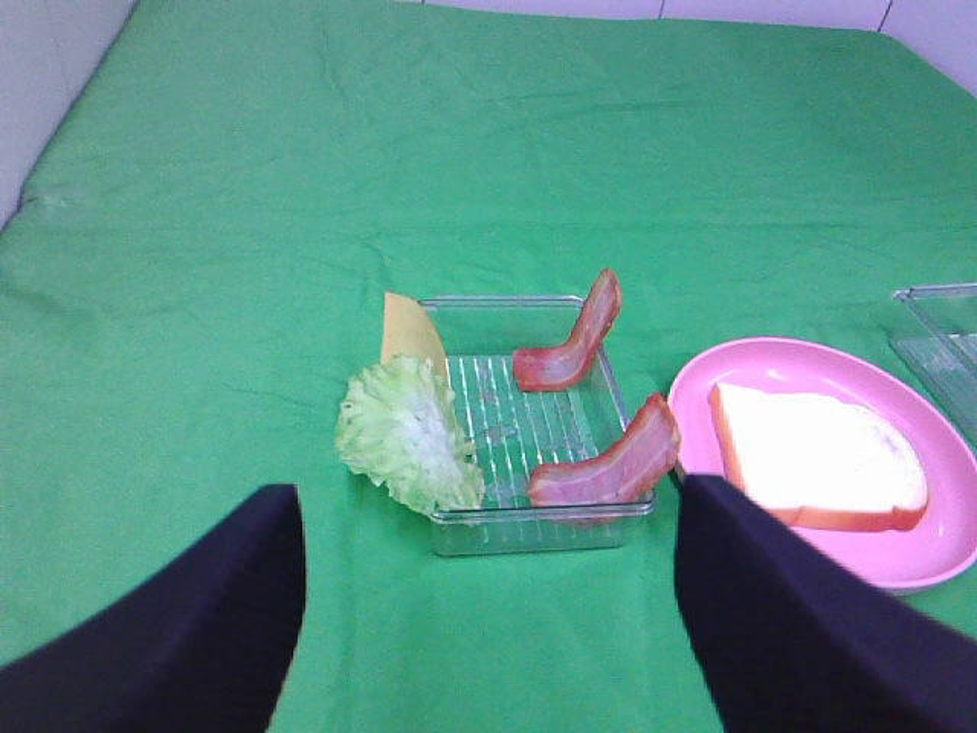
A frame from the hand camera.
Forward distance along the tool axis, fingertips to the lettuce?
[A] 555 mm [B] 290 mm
[B]
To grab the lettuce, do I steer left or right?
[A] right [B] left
[B]
